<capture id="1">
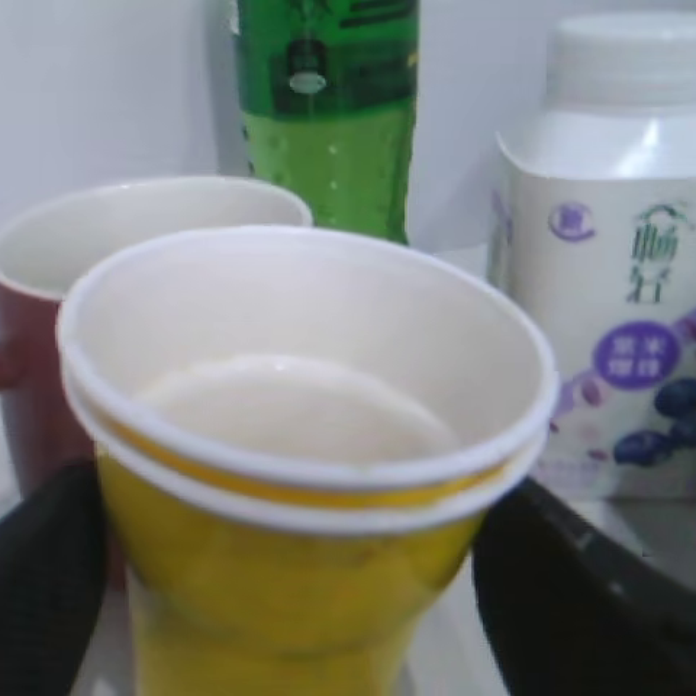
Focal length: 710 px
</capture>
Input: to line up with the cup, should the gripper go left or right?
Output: Left.
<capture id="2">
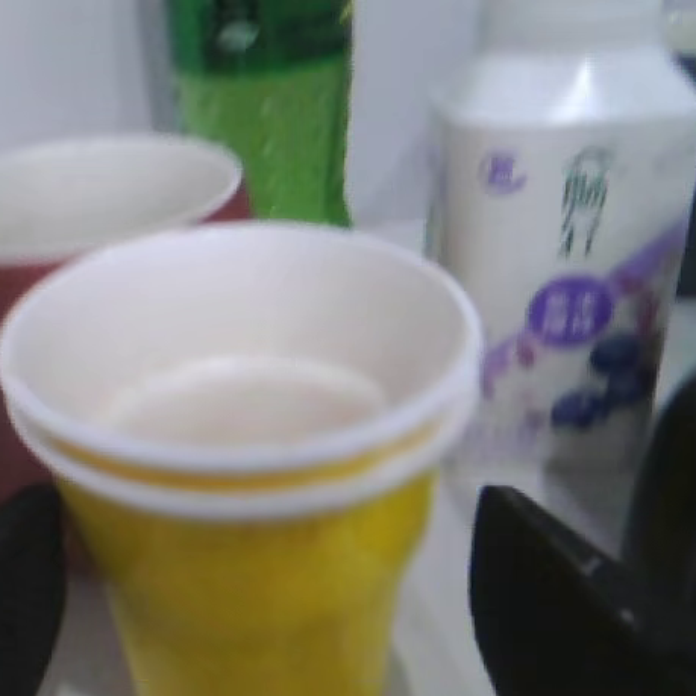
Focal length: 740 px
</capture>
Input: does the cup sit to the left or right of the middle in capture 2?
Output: Left.
